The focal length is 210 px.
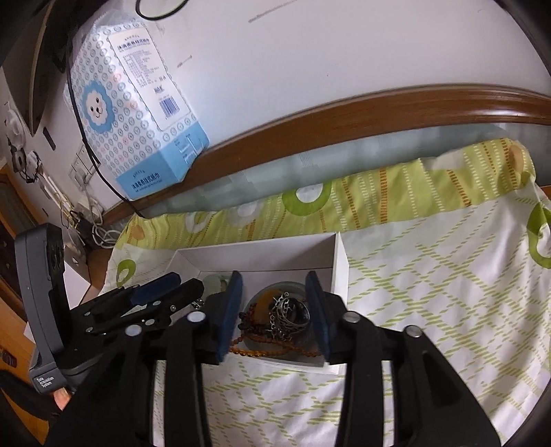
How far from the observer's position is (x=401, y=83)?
159mm

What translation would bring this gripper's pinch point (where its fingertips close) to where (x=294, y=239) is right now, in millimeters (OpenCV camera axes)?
(15, -26, 35)

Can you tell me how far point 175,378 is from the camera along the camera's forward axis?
47 millimetres

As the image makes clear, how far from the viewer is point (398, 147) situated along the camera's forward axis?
0.693 ft

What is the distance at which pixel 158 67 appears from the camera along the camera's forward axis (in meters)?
0.18

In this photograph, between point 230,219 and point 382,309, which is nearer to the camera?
point 382,309

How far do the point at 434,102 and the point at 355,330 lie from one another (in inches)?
8.44

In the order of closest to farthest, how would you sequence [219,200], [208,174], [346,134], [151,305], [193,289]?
[151,305], [193,289], [346,134], [208,174], [219,200]

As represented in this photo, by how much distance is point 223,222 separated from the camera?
31.0 cm

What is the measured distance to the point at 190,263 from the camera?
0.798 ft

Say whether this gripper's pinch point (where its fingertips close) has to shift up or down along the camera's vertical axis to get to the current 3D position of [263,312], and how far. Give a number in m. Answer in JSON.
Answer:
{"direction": "down", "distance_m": 0.035}

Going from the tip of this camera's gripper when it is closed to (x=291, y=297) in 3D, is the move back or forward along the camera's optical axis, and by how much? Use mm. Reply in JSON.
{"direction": "forward", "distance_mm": 33}

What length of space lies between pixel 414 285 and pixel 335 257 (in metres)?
0.07

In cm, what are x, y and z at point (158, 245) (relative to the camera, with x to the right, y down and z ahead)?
(-21.7, 3.8, 35.8)

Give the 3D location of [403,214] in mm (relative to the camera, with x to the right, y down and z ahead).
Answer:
(128, -11, 180)

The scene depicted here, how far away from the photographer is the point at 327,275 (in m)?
0.18

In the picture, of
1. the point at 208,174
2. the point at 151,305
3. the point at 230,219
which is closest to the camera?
the point at 151,305

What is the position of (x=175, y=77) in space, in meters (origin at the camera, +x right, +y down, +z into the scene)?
(-0.131, -0.198, 0.210)

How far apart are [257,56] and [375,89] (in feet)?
0.44

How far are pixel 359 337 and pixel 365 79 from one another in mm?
235

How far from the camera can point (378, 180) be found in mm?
207

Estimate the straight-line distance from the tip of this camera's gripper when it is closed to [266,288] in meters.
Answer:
0.06

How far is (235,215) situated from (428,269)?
0.25 meters

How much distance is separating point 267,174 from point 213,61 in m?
0.17

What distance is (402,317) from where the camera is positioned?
0.12 meters

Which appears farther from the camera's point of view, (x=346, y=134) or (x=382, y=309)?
(x=346, y=134)

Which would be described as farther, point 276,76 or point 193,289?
point 276,76
